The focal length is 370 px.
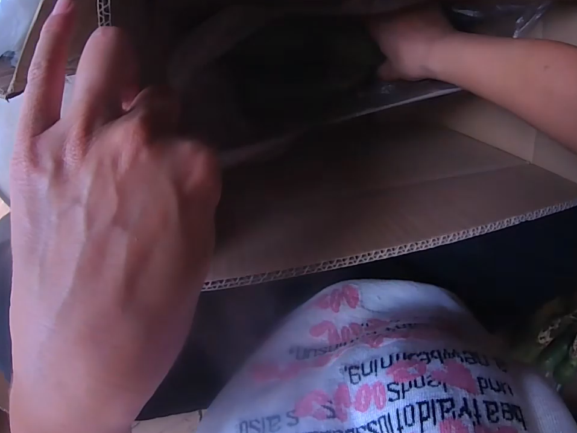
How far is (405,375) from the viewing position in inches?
7.84

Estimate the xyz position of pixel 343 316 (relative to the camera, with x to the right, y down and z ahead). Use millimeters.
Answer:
(48, 90, 320)

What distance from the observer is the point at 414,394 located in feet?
0.60

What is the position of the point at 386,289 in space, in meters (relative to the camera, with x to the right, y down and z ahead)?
(0.094, 0.071, 0.345)

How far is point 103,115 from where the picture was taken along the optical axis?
109mm

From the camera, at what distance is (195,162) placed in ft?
0.38

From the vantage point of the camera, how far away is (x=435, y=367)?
197 mm

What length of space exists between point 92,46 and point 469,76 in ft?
0.82

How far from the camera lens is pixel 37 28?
27.5 centimetres

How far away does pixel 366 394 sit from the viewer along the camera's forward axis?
0.680 feet

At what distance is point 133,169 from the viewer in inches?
4.11

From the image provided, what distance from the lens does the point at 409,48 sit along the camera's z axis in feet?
0.97

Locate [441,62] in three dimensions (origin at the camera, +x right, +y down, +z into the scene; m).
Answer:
(0.124, -0.124, 0.266)
